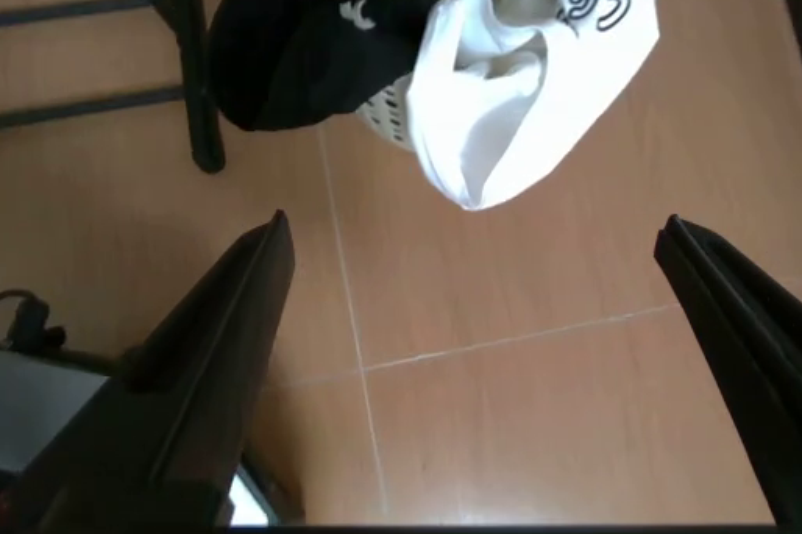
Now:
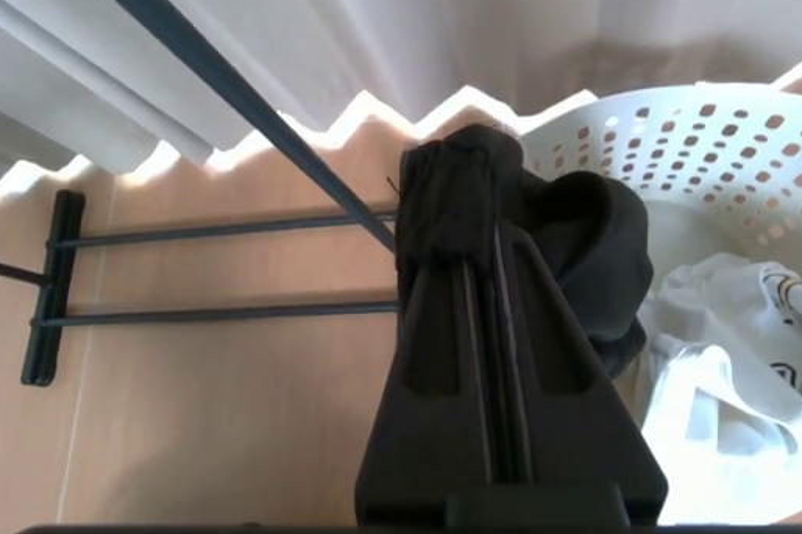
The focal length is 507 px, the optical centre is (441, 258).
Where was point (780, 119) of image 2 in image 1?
out of view
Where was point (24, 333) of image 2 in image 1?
out of view
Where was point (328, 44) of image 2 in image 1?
out of view
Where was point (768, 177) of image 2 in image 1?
out of view
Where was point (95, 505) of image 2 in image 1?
out of view
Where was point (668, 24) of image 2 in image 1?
out of view
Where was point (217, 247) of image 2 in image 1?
out of view
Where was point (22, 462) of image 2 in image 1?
out of view
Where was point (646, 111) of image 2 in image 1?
out of view
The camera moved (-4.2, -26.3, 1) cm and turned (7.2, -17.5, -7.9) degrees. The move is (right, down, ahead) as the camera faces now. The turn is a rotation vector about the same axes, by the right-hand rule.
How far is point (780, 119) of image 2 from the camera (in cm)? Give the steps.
Match in image 1: out of view, so can't triangulate
Estimated depth ≈ 55.6 cm
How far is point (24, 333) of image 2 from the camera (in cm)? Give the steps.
Match in image 1: out of view, so can't triangulate
Estimated depth ≈ 103.5 cm
